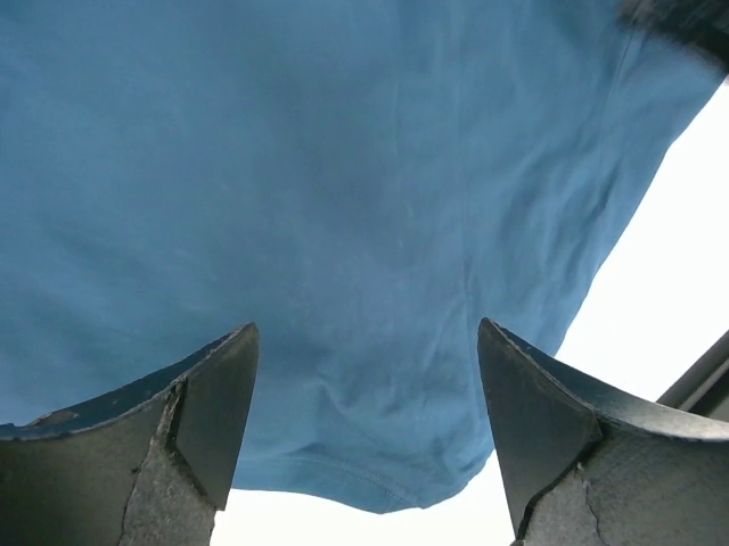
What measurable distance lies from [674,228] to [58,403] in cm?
38.4

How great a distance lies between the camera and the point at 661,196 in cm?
28.6

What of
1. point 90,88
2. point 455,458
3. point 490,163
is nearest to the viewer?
point 90,88

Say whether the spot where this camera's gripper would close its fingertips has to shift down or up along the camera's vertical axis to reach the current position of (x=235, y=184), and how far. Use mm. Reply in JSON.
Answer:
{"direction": "up", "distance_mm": 67}

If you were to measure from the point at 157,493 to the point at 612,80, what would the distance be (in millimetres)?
308

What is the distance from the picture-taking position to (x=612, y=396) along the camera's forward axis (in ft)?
0.274

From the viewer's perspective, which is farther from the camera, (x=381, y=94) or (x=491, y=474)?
(x=491, y=474)

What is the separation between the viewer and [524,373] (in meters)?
0.102

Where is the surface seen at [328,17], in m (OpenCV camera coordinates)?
(-0.022, -0.136, 0.234)

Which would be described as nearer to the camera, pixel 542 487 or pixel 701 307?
pixel 542 487

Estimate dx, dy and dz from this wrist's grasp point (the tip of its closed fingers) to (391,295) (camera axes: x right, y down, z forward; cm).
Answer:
(1.4, -0.7, 11.2)

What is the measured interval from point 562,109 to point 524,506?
23.5 centimetres

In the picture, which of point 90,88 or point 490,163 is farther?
point 490,163

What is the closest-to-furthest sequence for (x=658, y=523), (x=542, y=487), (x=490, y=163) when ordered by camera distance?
(x=658, y=523)
(x=542, y=487)
(x=490, y=163)

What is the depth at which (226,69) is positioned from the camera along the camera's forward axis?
228mm

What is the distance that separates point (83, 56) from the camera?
0.708 feet

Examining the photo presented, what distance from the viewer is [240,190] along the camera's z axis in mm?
238

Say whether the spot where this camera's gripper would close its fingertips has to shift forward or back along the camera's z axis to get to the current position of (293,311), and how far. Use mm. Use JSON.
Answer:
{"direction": "forward", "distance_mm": 103}

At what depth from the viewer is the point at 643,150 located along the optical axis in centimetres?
27.9

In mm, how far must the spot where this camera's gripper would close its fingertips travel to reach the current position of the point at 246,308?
119

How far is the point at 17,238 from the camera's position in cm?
22.1

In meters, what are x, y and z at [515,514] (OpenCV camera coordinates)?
(0.036, 0.061, 0.112)

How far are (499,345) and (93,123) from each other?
0.221 m

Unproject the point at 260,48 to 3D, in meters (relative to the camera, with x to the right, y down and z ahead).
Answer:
(-0.057, -0.118, 0.230)

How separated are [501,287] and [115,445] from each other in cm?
23.9

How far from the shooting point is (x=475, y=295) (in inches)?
10.65
